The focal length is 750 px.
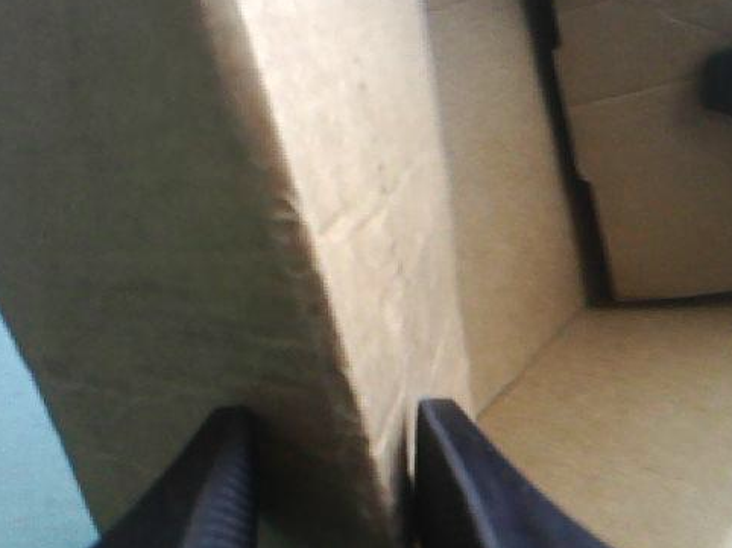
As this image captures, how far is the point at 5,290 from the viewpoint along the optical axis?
139mm

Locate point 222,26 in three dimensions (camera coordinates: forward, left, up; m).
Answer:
(0.088, 0.017, 0.029)

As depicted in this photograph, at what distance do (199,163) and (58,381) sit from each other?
0.068m

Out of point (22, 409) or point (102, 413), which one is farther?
point (22, 409)

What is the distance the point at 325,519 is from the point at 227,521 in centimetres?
2.8

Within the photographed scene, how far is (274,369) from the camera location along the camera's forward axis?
10.8 centimetres

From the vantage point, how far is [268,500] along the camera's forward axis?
0.398ft

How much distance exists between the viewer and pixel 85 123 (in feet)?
0.346

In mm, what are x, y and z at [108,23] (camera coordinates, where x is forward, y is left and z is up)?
(95, 33, 32)

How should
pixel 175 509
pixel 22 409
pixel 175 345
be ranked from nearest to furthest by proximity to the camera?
pixel 175 509 < pixel 175 345 < pixel 22 409

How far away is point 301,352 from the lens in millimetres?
103

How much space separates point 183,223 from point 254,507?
0.141ft

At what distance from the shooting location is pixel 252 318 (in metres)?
0.105

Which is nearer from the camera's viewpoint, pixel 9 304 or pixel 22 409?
pixel 9 304

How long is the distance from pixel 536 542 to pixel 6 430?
0.419 m

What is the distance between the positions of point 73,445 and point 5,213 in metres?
0.051

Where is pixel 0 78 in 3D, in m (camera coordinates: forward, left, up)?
(0.112, 0.055, 0.030)

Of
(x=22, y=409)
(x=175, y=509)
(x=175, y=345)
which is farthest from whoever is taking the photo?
(x=22, y=409)

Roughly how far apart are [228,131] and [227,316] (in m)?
0.029

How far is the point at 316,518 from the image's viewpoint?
0.117m

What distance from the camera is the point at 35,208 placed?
0.121m

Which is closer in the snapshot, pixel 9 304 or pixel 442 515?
pixel 442 515

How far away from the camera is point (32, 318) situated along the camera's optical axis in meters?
0.138
